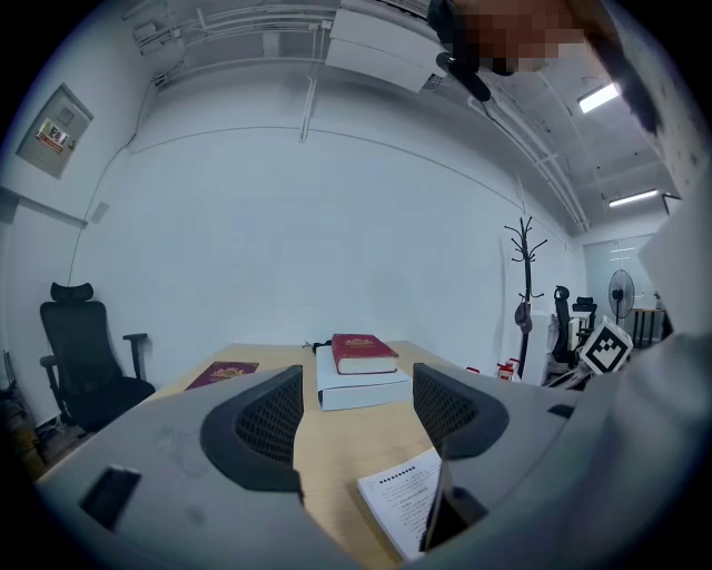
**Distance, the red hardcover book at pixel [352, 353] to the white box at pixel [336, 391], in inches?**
~4.8 inches

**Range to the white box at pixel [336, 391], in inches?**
~13.5 inches

